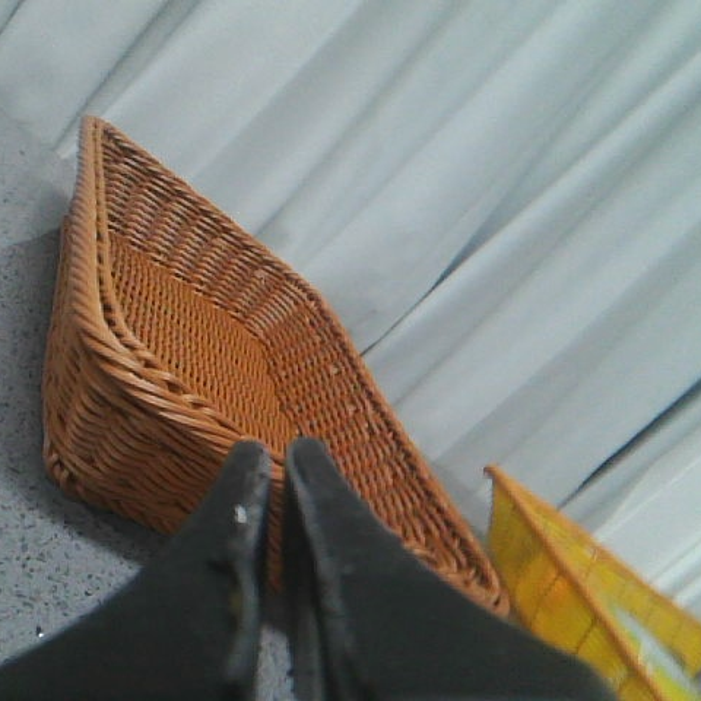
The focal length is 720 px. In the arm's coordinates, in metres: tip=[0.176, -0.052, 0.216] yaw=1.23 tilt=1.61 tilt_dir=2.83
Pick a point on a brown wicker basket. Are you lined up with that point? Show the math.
Brown wicker basket: at (189, 395)
Going straight down, the gripper lands: below the picture
Offset right in the picture ≈ 0.000 m
Offset up in the picture ≈ 0.109 m
Picture right, in the arm's axes = (cos(yaw), sin(yaw)) = (cos(1.23), sin(1.23)) = (0.334, 0.942)
Picture up, in the arm's axes = (-sin(yaw), cos(yaw)) = (-0.942, 0.334)
Move = offset right × picture right + offset up × picture up = 0.000 × (0.334, 0.942) + 0.109 × (-0.942, 0.334) = (-0.103, 0.036) m
Target = tip + move = (0.176, -0.052) + (-0.103, 0.036) = (0.073, -0.016) m
Length of the move = √((-0.103)² + 0.036²) = 0.109 m
Lined up (within 0.02 m)? 0.109 ≥ 0.02, so no
